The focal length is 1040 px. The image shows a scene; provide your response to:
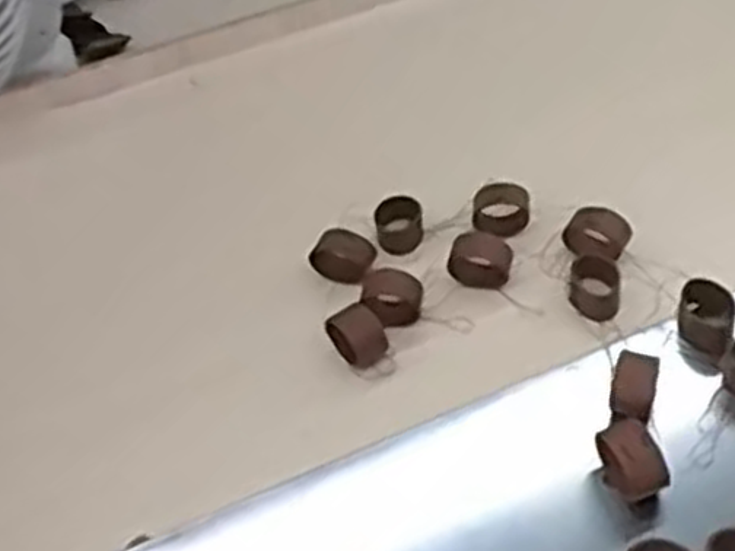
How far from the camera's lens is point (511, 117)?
2.057 feet

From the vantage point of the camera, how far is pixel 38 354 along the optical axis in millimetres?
534

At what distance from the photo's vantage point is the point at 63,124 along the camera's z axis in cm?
69.0

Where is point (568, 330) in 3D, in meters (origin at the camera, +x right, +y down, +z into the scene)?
(0.100, 0.027, 0.517)

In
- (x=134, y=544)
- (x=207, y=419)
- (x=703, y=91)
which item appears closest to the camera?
(x=134, y=544)

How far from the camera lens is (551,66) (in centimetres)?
66.3

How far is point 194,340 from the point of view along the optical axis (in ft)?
1.77

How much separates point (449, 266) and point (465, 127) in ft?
0.41

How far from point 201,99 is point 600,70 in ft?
0.87

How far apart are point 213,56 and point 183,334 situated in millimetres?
267

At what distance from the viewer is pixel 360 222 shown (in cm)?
55.6

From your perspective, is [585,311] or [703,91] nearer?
[585,311]

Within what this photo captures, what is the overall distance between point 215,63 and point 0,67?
14.3 centimetres

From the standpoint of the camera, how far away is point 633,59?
0.67 metres

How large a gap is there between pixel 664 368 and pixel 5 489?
309 millimetres

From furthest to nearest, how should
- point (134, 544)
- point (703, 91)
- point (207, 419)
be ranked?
point (703, 91)
point (207, 419)
point (134, 544)

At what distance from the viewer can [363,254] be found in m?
0.56

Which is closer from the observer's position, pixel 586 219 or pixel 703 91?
pixel 586 219

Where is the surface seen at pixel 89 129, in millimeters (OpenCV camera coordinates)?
(-182, -97, 687)

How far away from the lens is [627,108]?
2.092ft

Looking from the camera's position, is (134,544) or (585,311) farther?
(585,311)

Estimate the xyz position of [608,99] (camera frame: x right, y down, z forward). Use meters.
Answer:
(0.151, -0.110, 0.641)

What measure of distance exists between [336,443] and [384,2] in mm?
384
